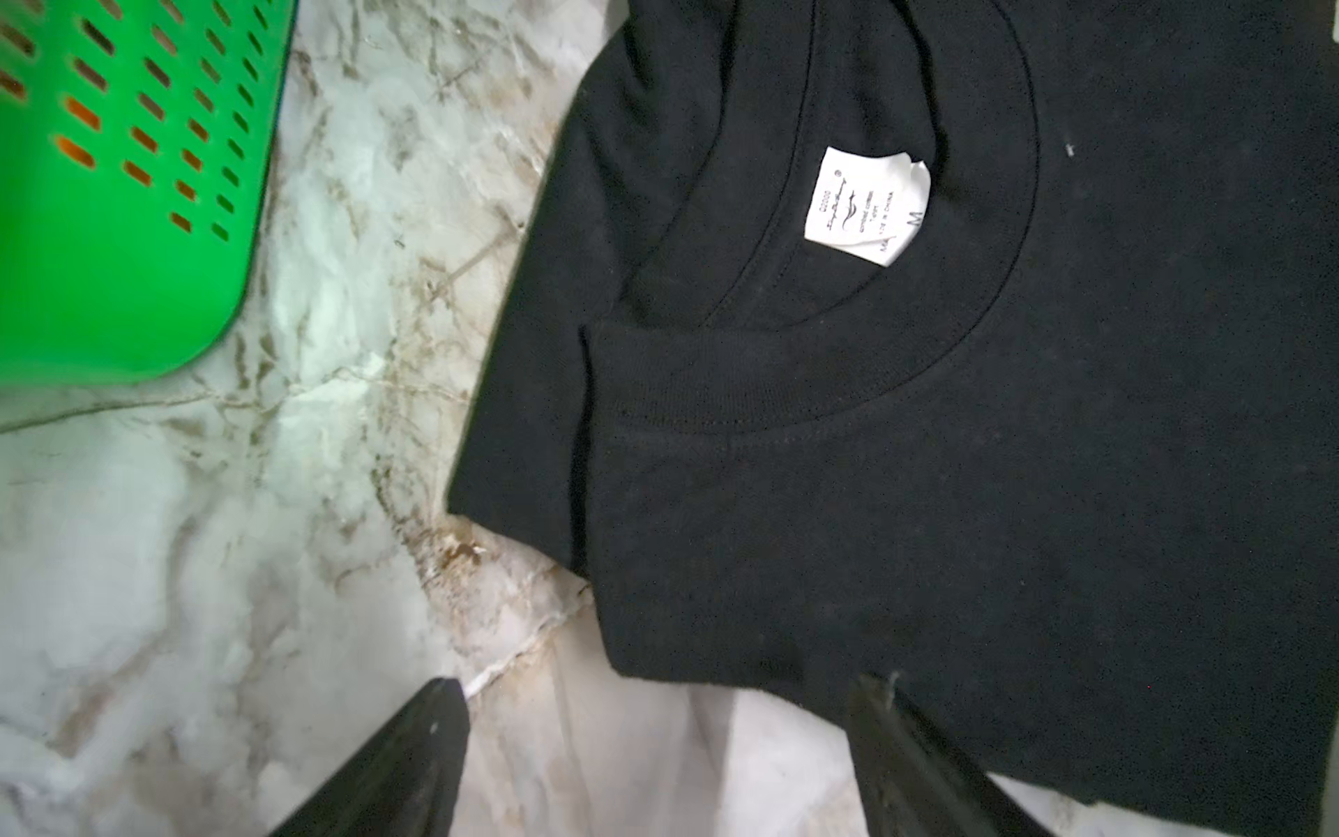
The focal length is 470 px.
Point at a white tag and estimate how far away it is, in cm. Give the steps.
Location: (872, 193)
Endpoints: (815, 186), (923, 217)
Apparent span = √((923 − 815)² + (217 − 186)²) = 112 px
True span ≈ 3.4 cm
Depth = focal length × true span / apparent span = 470 × 3.4 / 112 = 14.3 cm
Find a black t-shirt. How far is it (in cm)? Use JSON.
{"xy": [978, 466], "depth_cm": 13.0}
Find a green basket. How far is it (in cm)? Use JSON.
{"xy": [137, 85], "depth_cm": 10.7}
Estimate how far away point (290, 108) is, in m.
0.152
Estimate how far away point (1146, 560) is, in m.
0.126
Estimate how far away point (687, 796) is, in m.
0.127
